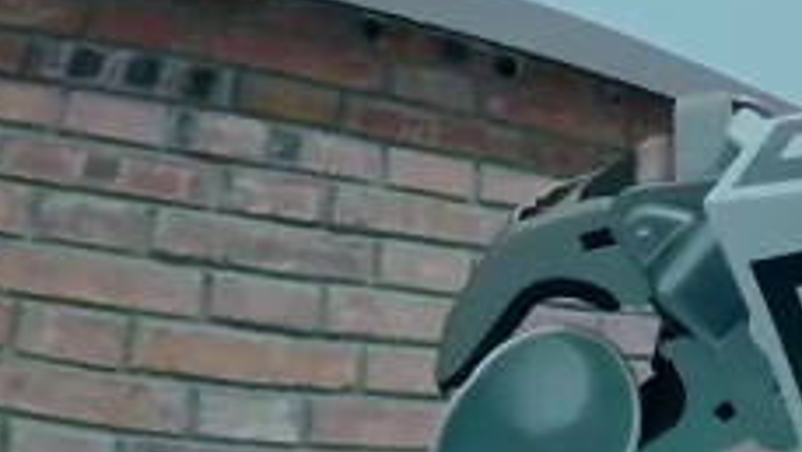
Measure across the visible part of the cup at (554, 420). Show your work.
Actual size ≈ 6.8 cm
Edge pixels: (443, 420), (635, 420)
Size in the image = 635 - 443 = 192 px
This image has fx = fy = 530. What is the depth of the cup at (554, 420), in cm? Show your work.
Distance from the camera = focal length × actual size / size in the image = 530 × 6.8 / 192 = 18.8 cm
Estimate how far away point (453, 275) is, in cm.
61.0
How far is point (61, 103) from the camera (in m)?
0.499
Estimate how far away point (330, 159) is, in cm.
58.9
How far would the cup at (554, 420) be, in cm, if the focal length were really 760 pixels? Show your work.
Distance from the camera = focal length × actual size / size in the image = 760 × 6.8 / 192 = 26.9 cm
